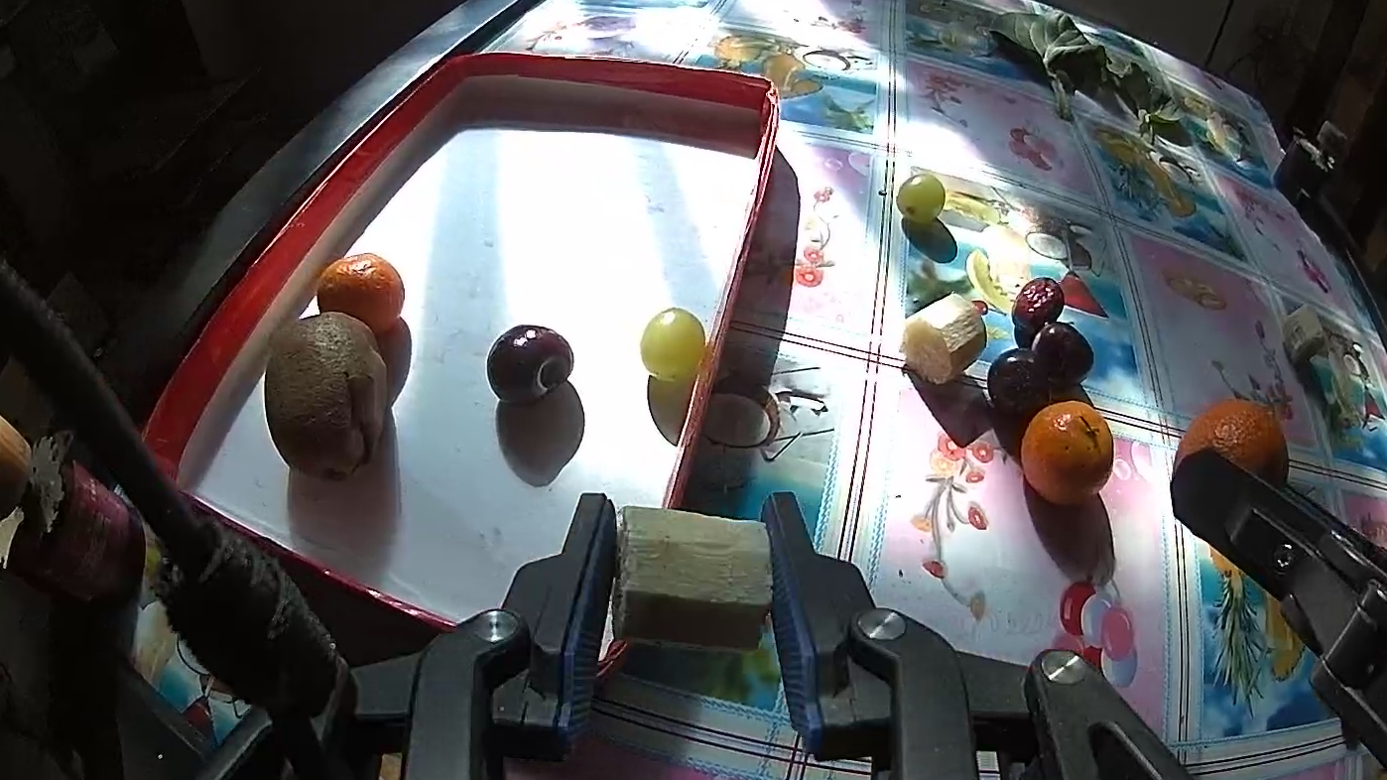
From the look of it, the red tray is 212 mm from the camera.
For the dark plum, the width is 30 mm.
Comparing how far the green grape and the kiwi are from the camera, the nearer is the kiwi.
Measured point to point, the banana chunk at (944, 337) and the dark plum at (528, 361) are 145 mm apart.
